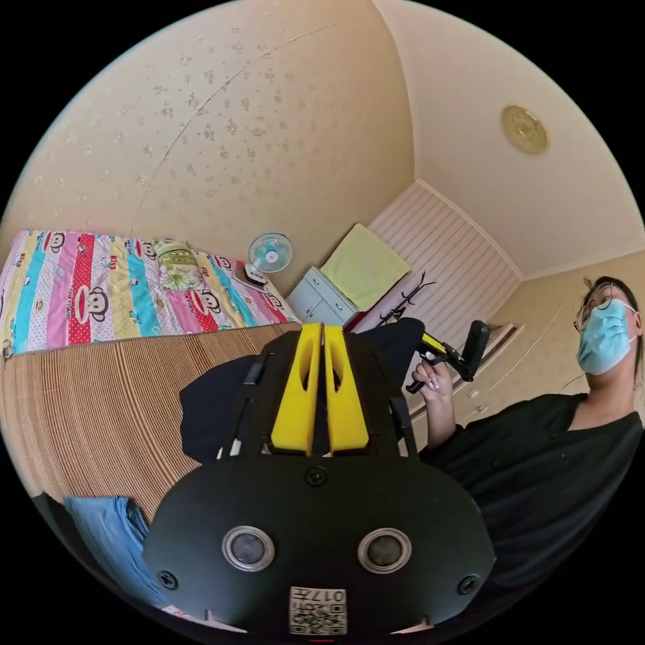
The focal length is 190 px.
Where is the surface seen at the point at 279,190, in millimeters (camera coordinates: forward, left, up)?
(1438, 433, 1281)

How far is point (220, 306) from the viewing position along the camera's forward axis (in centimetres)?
114.7

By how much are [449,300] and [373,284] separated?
1.335 m

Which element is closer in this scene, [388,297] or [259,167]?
[259,167]

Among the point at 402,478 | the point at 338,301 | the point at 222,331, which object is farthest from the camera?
the point at 338,301

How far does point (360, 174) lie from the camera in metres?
1.900

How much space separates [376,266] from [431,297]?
106.0 centimetres

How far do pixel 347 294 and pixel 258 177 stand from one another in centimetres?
205.5

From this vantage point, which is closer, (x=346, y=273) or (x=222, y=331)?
(x=222, y=331)

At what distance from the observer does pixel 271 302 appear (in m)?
1.689

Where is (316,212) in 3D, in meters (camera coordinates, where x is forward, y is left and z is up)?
(2.036, 0.121, 1.413)

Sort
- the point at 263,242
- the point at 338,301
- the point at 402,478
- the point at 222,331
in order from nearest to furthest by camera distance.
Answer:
the point at 402,478
the point at 222,331
the point at 263,242
the point at 338,301

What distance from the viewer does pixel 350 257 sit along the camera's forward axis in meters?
2.848

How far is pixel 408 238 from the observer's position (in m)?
2.887

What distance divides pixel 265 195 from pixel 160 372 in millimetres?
1586

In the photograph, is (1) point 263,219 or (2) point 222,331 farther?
(1) point 263,219

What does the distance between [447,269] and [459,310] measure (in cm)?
72.6

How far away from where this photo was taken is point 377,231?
304.4 cm

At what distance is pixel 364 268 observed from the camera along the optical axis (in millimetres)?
2796

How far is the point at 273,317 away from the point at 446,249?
3.017 metres

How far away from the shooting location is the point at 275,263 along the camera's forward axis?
1.663m

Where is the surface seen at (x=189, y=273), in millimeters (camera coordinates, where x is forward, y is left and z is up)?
(1022, 910, 367)

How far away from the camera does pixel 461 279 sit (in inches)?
103.83
